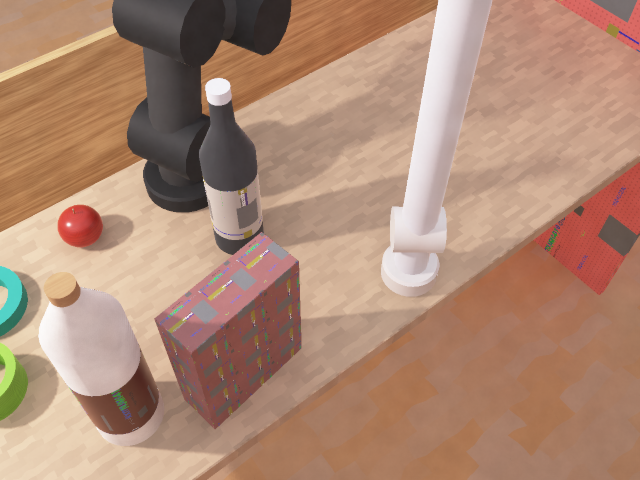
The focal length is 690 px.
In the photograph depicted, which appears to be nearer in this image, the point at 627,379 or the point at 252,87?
the point at 252,87

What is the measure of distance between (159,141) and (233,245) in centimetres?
18.6

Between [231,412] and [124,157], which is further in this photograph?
[124,157]

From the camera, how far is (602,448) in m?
1.561

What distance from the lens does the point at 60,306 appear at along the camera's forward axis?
2.157 feet

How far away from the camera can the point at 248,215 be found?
0.988 m

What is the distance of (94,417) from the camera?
31.96 inches

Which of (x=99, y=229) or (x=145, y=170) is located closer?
(x=99, y=229)

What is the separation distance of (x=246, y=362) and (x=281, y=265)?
0.141 meters

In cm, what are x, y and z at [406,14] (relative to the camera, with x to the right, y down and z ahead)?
(21.2, -55.3, 170.0)

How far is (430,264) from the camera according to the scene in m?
1.005

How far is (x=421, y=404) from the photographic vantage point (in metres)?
1.620

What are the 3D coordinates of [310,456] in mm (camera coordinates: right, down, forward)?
(-21, 483, 1545)

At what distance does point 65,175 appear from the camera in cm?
134.7

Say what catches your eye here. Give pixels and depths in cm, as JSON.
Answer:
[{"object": "bottle", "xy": [100, 360], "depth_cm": 70.1}]

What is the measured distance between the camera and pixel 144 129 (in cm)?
101.8

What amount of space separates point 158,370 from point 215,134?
32.9 cm

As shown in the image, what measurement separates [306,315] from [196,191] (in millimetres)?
269
